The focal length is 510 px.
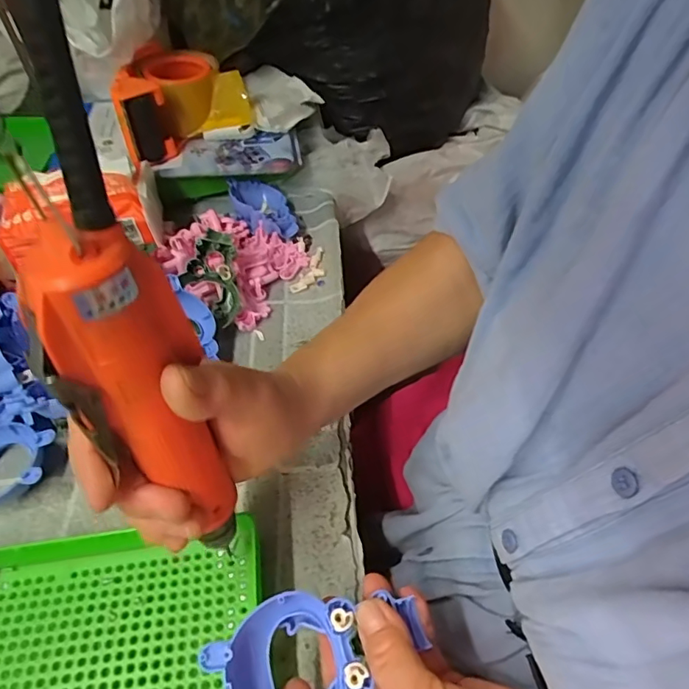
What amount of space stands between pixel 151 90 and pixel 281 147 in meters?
0.14

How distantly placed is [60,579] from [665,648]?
324 millimetres

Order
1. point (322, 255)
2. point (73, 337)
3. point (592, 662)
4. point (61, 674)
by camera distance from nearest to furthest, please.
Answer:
point (73, 337) → point (592, 662) → point (61, 674) → point (322, 255)

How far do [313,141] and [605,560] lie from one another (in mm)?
536

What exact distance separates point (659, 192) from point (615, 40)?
0.09 metres

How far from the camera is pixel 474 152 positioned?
2.152ft

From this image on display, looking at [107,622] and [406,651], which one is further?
[107,622]

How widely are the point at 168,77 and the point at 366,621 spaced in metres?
0.54

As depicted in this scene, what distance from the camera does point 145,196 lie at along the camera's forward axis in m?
0.46

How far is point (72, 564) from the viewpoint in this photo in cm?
32.0

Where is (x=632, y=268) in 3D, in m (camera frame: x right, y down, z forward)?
(0.115, -0.030, 0.201)

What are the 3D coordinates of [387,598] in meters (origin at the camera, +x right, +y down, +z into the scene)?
(0.021, 0.125, 0.250)

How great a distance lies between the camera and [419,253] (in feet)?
1.22

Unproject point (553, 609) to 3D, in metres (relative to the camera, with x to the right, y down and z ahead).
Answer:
(0.090, 0.114, 0.218)

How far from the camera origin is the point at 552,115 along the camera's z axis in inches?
10.45

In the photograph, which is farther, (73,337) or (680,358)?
(680,358)

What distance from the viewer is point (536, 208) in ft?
0.90

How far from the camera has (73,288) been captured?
0.15m

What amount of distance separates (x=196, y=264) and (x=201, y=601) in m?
0.27

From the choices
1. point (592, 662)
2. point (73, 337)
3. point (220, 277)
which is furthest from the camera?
point (220, 277)

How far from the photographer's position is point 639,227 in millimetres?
196

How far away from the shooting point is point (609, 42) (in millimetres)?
228

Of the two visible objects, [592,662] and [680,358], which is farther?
[592,662]
